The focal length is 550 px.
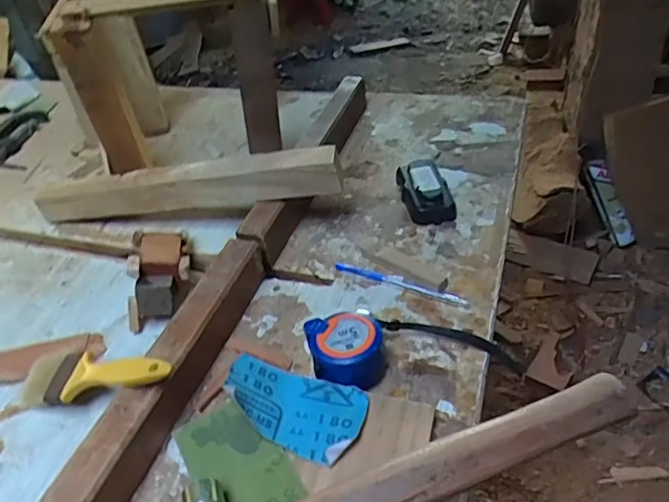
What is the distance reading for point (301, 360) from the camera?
1.591 ft

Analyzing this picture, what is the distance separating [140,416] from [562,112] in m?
1.92

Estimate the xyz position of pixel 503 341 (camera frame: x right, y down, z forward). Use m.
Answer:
(0.425, 0.227, 1.383)

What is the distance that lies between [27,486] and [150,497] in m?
0.10

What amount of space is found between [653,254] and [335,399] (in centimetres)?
140.6

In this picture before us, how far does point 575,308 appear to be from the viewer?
1450mm

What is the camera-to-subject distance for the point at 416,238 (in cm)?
60.1

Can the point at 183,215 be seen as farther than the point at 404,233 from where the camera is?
Yes

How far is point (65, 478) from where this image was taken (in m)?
0.37

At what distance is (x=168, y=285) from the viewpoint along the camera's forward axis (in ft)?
1.73

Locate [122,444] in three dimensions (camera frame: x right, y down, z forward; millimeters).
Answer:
(-151, 137, 390)

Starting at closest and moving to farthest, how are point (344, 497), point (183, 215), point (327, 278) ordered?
point (344, 497) < point (327, 278) < point (183, 215)

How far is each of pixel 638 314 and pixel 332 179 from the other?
45.15 inches

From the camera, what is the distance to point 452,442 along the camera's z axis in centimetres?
36.9

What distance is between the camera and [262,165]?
595mm

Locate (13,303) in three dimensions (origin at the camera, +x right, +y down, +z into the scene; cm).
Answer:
(-35.0, 5.7, 59.9)

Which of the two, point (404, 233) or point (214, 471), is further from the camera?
point (404, 233)

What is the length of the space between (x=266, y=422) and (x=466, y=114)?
58.3 cm

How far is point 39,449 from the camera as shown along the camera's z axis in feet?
1.47

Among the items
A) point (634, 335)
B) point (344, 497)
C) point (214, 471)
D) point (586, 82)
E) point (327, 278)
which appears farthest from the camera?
point (586, 82)

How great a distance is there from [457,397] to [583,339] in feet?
3.46

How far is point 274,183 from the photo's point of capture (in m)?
0.59

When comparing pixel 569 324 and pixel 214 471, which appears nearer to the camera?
pixel 214 471
